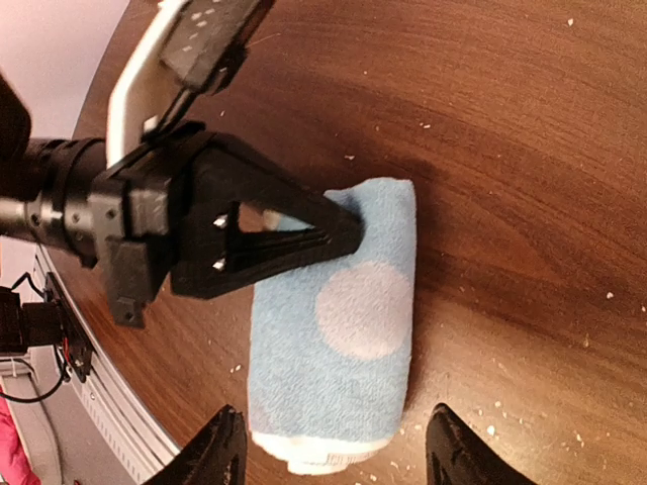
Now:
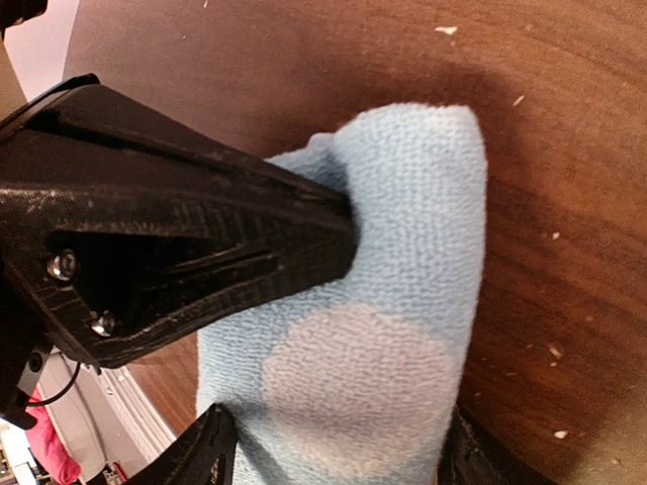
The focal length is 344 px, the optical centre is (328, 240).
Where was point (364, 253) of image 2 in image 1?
moved
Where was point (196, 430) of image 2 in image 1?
on the gripper
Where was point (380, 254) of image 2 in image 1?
moved
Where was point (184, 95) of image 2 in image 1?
hidden
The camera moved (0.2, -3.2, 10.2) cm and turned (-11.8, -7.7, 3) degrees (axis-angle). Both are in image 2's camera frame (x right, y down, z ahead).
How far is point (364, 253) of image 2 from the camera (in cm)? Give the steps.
Match in image 1: it moved, so can't triangulate
Depth ≈ 7.0 cm
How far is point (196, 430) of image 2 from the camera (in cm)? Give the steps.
Match in image 1: it moves with the camera, so can't triangulate
Depth ≈ 7.4 cm
